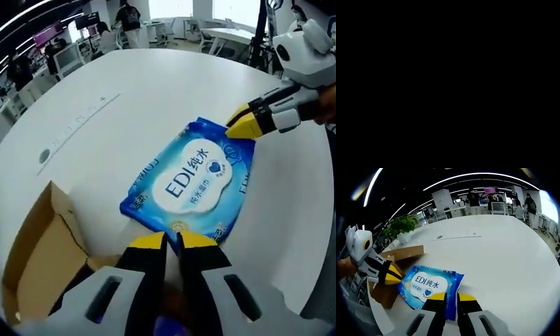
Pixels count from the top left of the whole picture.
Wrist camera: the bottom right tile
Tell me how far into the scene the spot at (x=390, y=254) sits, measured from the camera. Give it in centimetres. 38.8 centimeters.
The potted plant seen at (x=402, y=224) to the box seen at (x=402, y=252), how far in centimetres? 49.2 centimeters.
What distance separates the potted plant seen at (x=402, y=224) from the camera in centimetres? 51.6 centimeters.
